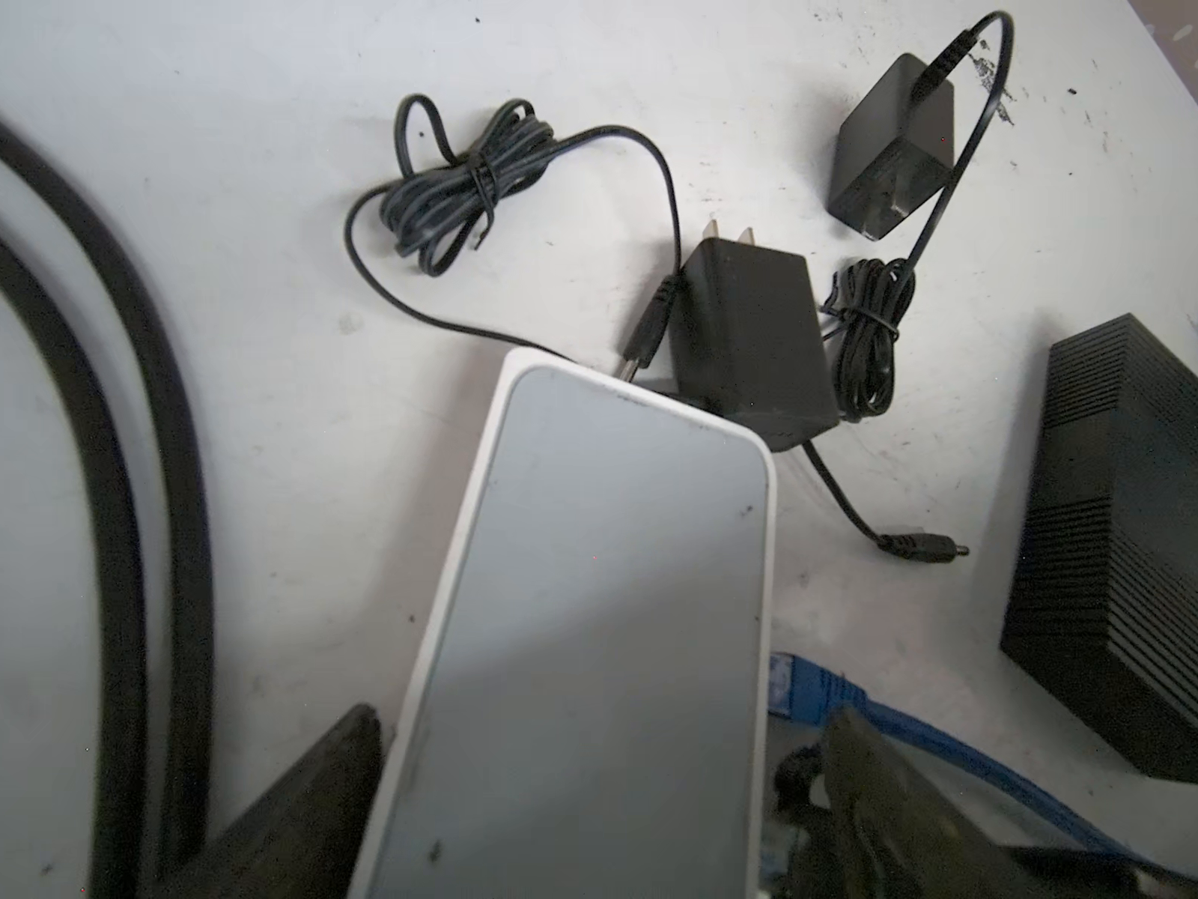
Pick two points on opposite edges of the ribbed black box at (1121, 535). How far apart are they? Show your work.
True span ~ 15.1 cm
Endpoints: (1105, 323), (1140, 772)
Span in pixels = sqrt((1140 - 1105)**2 + (772 - 323)**2) = 450 px
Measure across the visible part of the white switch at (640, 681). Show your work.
True span ~ 6.8 cm
Endpoints: (428, 620), (765, 718)
Span in pixels = sqrt((765 - 428)**2 + (718 - 620)**2) = 351 px
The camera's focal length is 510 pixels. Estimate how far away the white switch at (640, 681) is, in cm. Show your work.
Depth = focal length * true span / span in pixels = 510 * 6.8 / 351 = 9.9 cm
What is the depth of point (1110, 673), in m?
0.141
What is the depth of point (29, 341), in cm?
9.9
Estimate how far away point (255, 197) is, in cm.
12.3
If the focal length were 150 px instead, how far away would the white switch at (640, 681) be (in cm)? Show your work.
Depth = focal length * true span / span in pixels = 150 * 6.8 / 351 = 2.9 cm
